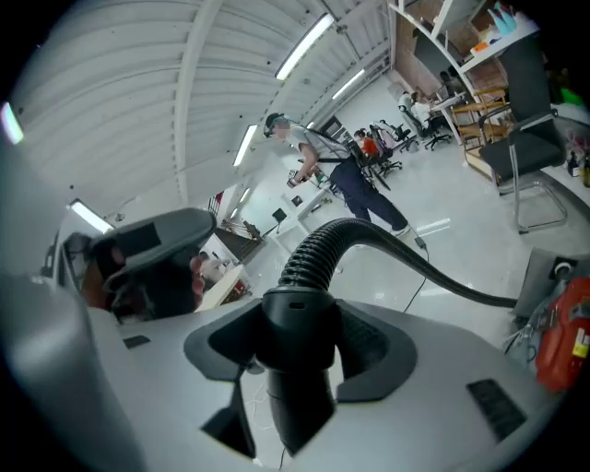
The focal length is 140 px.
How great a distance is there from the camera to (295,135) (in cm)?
102.7

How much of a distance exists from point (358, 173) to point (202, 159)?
128.87 inches

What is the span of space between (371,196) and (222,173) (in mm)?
4283

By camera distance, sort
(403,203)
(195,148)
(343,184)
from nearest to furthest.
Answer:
(343,184) < (403,203) < (195,148)

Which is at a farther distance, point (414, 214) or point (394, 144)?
point (394, 144)

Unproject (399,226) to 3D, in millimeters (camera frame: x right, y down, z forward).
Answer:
(1016, -58, 1183)

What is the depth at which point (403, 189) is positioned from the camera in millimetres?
1843

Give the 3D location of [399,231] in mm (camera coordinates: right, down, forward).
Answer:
(1040, -4, 1212)

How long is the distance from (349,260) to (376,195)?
2.489 ft

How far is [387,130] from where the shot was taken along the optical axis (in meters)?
2.264

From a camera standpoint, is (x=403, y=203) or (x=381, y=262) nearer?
(x=381, y=262)

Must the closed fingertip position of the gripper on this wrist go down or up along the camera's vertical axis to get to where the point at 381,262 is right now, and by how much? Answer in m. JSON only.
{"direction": "down", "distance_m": 0.223}

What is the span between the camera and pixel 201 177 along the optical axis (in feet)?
10.257

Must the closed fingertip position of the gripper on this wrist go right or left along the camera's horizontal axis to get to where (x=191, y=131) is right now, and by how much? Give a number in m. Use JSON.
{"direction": "left", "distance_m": 1.767}

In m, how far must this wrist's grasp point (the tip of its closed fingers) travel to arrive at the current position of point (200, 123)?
2.971

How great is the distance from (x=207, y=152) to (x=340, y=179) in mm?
3045

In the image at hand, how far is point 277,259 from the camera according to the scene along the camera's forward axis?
3247 millimetres

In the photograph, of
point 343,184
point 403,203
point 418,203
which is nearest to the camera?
point 343,184

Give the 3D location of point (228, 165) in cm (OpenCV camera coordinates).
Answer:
(-200.8, -197.9, 365.7)

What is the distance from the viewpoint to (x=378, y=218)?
1753 millimetres

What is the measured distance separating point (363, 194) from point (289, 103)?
11.656 feet

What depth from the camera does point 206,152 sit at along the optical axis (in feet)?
8.236

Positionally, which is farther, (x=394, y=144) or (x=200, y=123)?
(x=394, y=144)

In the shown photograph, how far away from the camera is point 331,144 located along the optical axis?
1.005 m

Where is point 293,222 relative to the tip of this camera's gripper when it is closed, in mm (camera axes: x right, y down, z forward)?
(-16, -145, 1217)

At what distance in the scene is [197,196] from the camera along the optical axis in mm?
3620

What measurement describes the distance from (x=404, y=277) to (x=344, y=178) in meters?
0.914
